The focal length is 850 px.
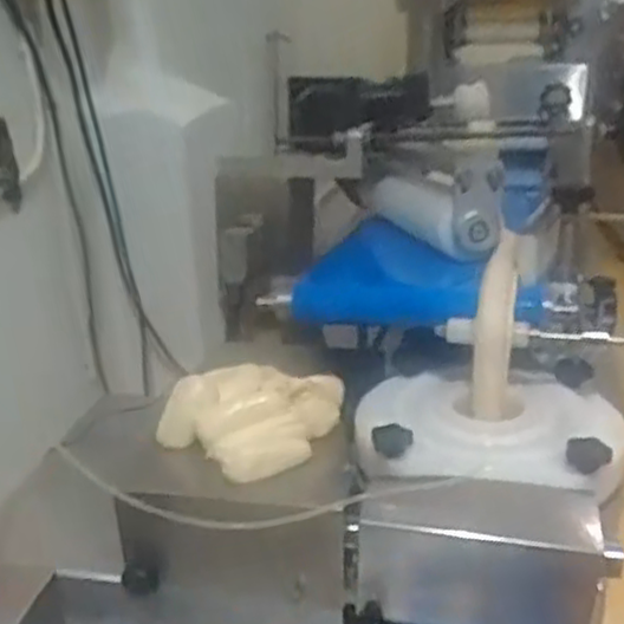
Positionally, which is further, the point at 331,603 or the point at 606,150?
the point at 606,150

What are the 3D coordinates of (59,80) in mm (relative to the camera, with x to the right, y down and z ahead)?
(-518, -471, 1752)

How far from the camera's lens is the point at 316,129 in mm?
1308

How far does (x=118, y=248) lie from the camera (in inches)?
83.95

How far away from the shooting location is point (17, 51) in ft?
5.41

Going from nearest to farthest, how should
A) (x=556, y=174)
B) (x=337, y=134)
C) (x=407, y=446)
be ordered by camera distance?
(x=407, y=446) < (x=337, y=134) < (x=556, y=174)

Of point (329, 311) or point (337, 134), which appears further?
point (337, 134)

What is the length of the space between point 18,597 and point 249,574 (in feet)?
0.76

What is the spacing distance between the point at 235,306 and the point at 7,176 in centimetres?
66.4

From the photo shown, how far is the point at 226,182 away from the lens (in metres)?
1.22

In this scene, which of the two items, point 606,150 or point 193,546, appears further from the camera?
point 606,150

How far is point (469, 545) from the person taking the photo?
71.2cm

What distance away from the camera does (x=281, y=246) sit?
54.00 inches

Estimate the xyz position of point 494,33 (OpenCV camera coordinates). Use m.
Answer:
(0.552, -0.842, 2.726)

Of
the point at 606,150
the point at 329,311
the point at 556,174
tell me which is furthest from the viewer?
the point at 556,174

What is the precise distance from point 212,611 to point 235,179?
62.8 cm

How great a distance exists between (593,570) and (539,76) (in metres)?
1.80

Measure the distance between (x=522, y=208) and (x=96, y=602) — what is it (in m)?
1.59

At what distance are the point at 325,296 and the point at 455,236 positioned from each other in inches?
6.41

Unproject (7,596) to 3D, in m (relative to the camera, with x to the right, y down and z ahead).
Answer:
(-0.270, 0.252, 0.715)

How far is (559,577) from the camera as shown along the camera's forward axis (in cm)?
71.7

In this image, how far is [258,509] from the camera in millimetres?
775

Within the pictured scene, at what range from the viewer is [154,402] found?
121.2cm
